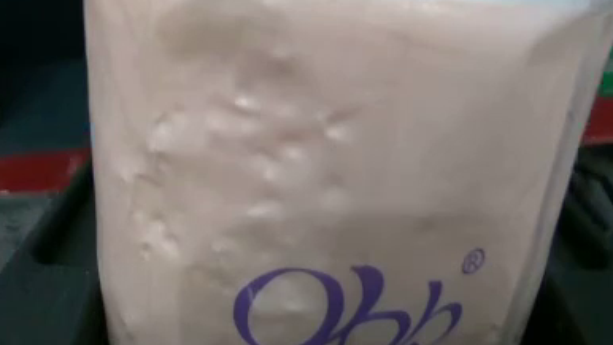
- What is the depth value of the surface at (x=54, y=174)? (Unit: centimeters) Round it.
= 48
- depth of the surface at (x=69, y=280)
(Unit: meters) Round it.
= 0.08
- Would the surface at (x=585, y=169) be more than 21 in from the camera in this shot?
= Yes.
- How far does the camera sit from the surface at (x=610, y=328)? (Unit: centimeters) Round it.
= 8
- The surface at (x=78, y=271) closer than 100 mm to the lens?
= Yes.
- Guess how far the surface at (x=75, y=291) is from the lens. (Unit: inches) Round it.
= 3
